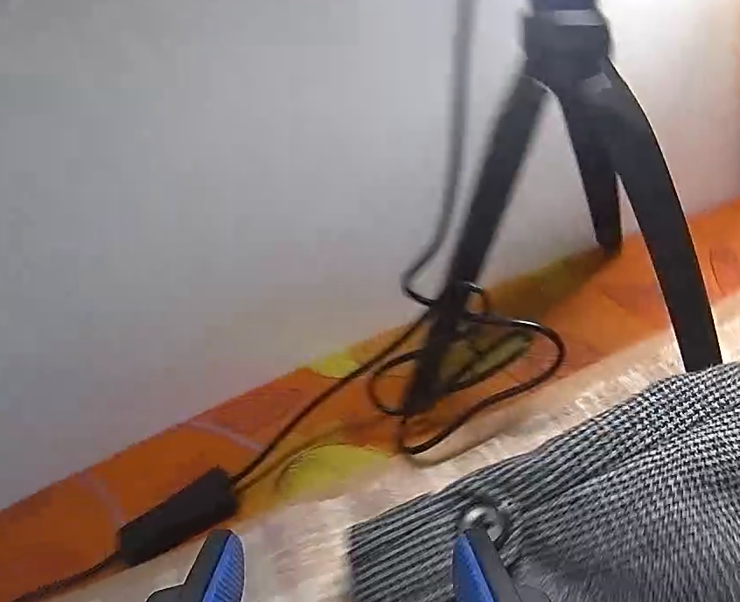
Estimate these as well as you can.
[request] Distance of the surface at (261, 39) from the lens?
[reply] 208 mm
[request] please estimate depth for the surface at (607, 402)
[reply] 225 mm
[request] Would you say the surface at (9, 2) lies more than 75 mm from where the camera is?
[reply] yep
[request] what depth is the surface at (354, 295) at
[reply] 283 mm
